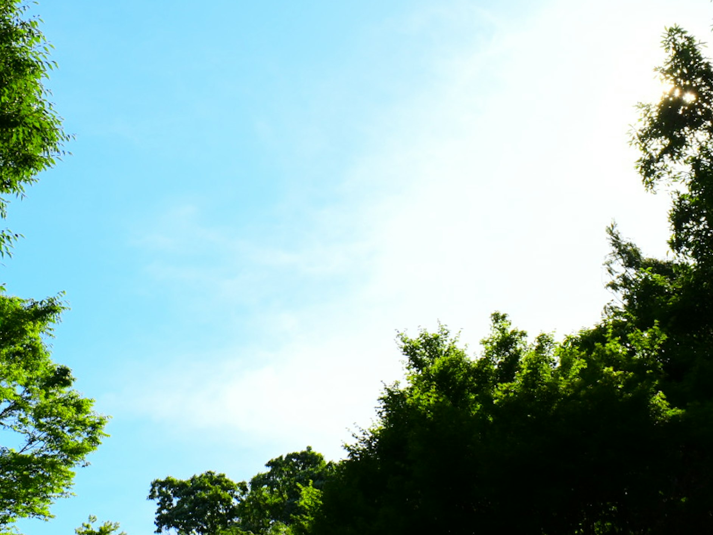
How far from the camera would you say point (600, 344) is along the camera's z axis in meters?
14.6

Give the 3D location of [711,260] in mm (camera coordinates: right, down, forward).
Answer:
(6660, -178, 14611)

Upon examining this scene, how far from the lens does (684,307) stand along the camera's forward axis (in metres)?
15.8

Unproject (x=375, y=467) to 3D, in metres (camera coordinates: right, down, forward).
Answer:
(0.32, 4.47, 16.56)

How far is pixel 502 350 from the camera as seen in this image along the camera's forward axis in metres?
18.6

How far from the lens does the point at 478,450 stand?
12.4 metres

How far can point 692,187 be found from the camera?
1461cm

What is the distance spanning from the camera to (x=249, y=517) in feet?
95.2

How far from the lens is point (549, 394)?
40.6 ft

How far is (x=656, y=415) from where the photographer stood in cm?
1186

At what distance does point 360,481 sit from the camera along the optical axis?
54.8 feet

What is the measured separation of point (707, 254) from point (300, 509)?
14154 mm

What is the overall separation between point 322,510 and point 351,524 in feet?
3.79

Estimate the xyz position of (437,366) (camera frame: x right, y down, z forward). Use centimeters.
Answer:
(177, 227, 1705)
